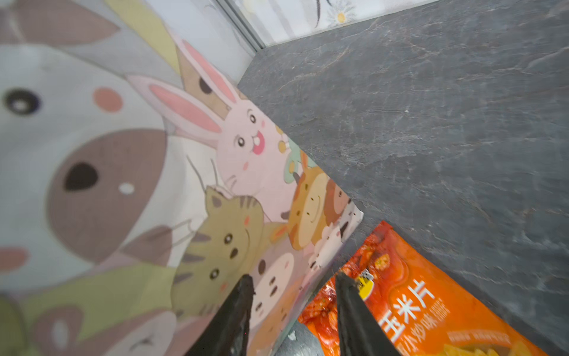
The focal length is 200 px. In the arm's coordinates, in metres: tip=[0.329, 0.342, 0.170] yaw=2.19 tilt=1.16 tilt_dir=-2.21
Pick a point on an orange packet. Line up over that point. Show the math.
Orange packet: pixel (415, 296)
Spot straight below the gripper: (372, 299)
Gap right in the picture ≈ 0.035 m
Gap up in the picture ≈ 0.001 m
Picture right, in the arm's axes = (cos(yaw), sin(yaw)) = (cos(2.19), sin(2.19)) = (-0.580, 0.814)
Picture up, in the arm's axes = (-sin(yaw), cos(yaw)) = (-0.814, -0.580)
Move = gap right * picture right + gap up * picture up = 0.035 * (-0.580, 0.814) + 0.001 * (-0.814, -0.580) = (-0.021, 0.028) m
New position = tip + move = (0.329, 0.342) + (-0.021, 0.028) = (0.308, 0.370) m
Distance to move = sqrt((-0.021)^2 + 0.028^2) = 0.035 m
Lined up before moving (within 0.02 m)? 0.035 >= 0.02, so no
